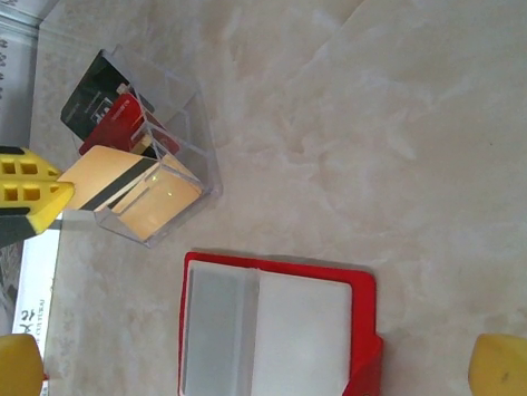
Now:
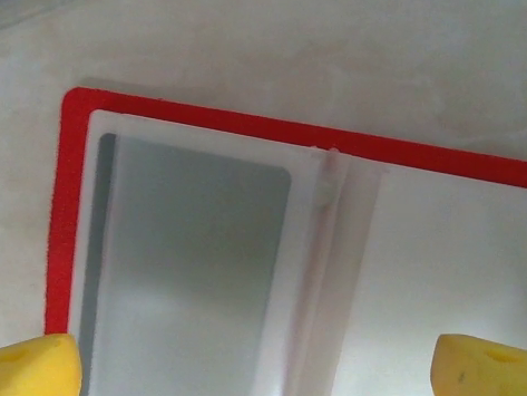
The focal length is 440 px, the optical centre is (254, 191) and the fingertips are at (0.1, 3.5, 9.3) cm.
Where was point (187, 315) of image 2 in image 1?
[211, 341]
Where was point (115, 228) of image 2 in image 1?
[191, 307]
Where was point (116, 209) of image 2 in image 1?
[191, 299]
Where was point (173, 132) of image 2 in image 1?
[207, 266]
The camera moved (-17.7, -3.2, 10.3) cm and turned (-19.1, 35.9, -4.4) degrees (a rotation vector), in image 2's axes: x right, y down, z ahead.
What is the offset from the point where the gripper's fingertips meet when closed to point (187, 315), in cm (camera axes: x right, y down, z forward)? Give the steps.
Same point in image 1: (211, 341)
Lens distortion: small
With the camera's turn undone = (211, 341) rotated by (19.1, -35.9, 4.4) degrees = (-132, 189)
Disparity in x = -132 − 187 = -319 px
Pixels from centre = -132 − 254 = -386 px
Depth = (focal length × move right − pixels from centre × move ahead) ÷ disparity = (440 × (-17.7) − (-386) × 10.3) ÷ (-319) = (-7788 − (-3975.8)) ÷ (-319) = -3812.2 ÷ (-319) = 12.0 cm
Right of the camera = (x − centre x) × depth ÷ focal length = (187 − 254) × 12.0 ÷ 440 = -1.8 cm
Down from the camera = (y − centre y) × depth ÷ focal length = (315 − 191) × 12.0 ÷ 440 = 3.4 cm
From the fingertips = (right, down, depth) − fingertips = (-1.8, 3.4, 12.0) − (0.1, 3.5, 9.3) = (-1.9, -0.1, 2.7) cm
Between the fingers? no
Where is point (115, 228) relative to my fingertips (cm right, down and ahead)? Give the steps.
Same point in image 1: (191, 307)
Lens distortion: small
With the camera's turn undone = (191, 307) rotated by (19.1, -35.9, 4.4) degrees = (-171, 147)
Disparity in x = -171 − 115 = -286 px
Pixels from centre = -171 − 254 = -425 px
Depth = (focal length × move right − pixels from centre × move ahead) ÷ disparity = (440 × (-17.7) − (-425) × 10.3) ÷ (-286) = (-7788 − (-4377.5)) ÷ (-286) = -3410.5 ÷ (-286) = 11.9 cm
Right of the camera = (x − centre x) × depth ÷ focal length = (115 − 254) × 11.9 ÷ 440 = -3.8 cm
Down from the camera = (y − centre y) × depth ÷ focal length = (228 − 191) × 11.9 ÷ 440 = 1.0 cm
From the fingertips = (right, down, depth) − fingertips = (-3.8, 1.0, 11.9) − (0.1, 3.5, 9.3) = (-3.9, -2.5, 2.6) cm
Between the fingers? no
